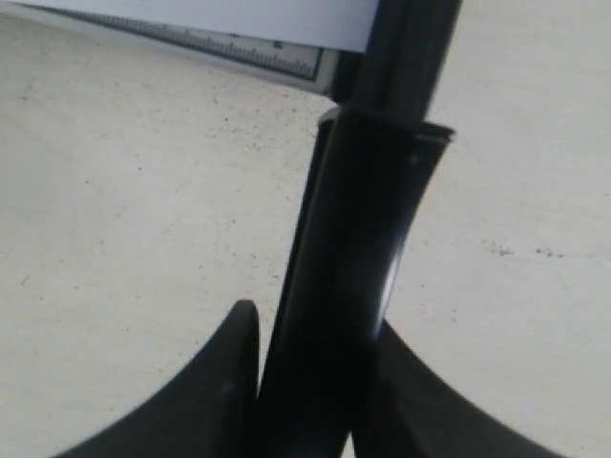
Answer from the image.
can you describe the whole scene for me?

a long, glossy black object runs from the top of the view down to the bottom, where blurry dark gripper fingers sit on either side of it. behind it is a pale, off-white surface with small dark specks and scuffs. along the top there's a flat white piece with a strip of ruler-like markings at its edge.

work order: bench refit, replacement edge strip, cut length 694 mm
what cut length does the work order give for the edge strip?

the cut length is 694 mm.

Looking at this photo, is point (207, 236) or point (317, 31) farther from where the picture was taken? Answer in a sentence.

The farther one is point (207, 236).

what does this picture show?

a close-up of a long black object near dark gripper fingers, over a pale speckled surface, with a white piece with ruler-like markings at the top.

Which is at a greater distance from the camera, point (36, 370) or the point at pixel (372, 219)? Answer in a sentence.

I think point (36, 370).

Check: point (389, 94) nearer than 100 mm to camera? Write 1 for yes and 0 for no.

1

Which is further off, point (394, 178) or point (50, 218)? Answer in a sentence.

Point (50, 218) sits farther back.

